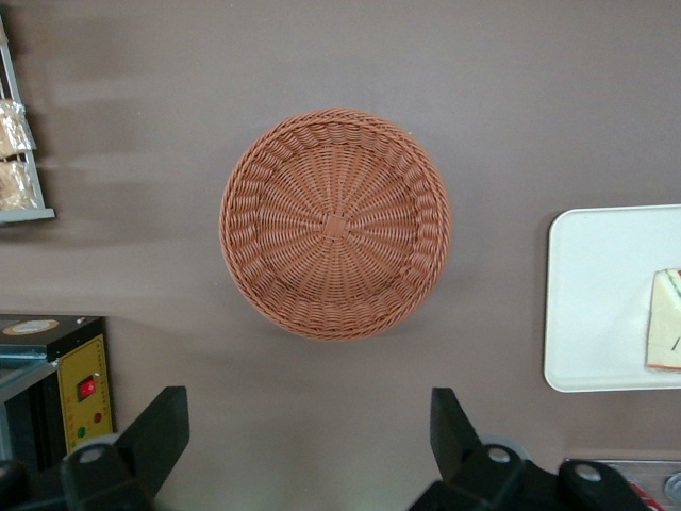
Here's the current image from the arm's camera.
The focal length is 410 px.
Centering the claw on the basket at (335, 221) means moving it 0.00 m right and 0.04 m up.
In the pointing direction, the distance still to close between the jaws and the basket at (335, 221) is 0.41 m.
